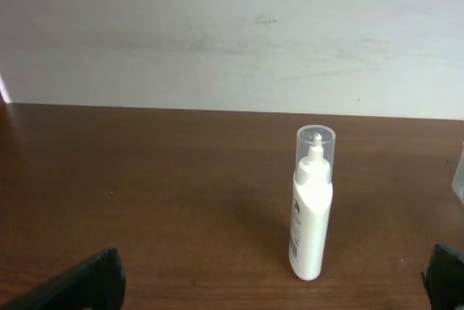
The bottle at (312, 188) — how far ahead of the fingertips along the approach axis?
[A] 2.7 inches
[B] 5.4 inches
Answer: [B]
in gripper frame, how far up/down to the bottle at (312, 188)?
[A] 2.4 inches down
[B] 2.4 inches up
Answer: [A]
